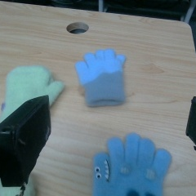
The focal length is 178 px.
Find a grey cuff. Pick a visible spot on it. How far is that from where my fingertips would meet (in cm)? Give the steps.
Where the fingertips would meet: at (114, 111), depth ≈ 11.2 cm
Grey cuff: at (101, 77), depth ≈ 27.8 cm
Ahead = object depth − fingertip depth = 27.8 − 11.2 = 16.6 cm
Right of the fingertips ≈ -0.7 cm
Down from the fingertips ≈ -4.2 cm
Distance = √(ahead² + right² + down²) = √(16.6² + (-0.7)² + (-4.2)²) = 17.1 cm
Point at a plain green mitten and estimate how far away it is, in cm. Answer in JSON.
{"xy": [28, 86], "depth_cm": 25.5}
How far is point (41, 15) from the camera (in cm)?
43.2
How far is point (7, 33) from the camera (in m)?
0.381
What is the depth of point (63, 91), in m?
0.278
